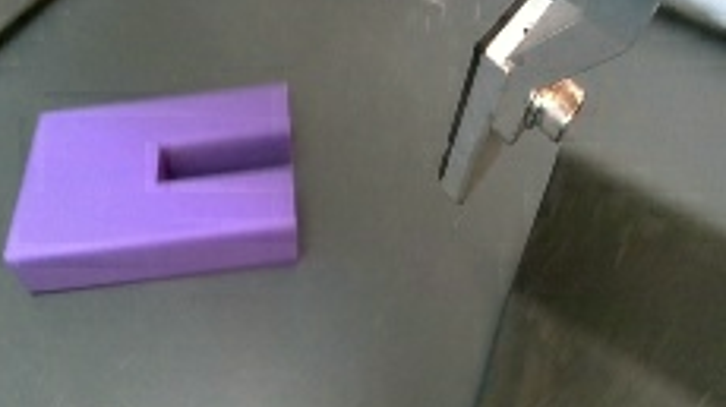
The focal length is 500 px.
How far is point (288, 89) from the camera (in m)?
0.229
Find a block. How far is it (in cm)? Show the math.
Pixel: (162, 190)
Edges: (17, 205), (292, 171)
Span in the image = √((292 − 17)² + (205 − 171)²) = 277 px
True span ≈ 10.0 cm
Depth = focal length × true span / span in the image = 500 × 10.0 / 277 = 18.1 cm
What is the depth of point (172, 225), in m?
0.171
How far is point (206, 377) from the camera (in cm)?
16.6
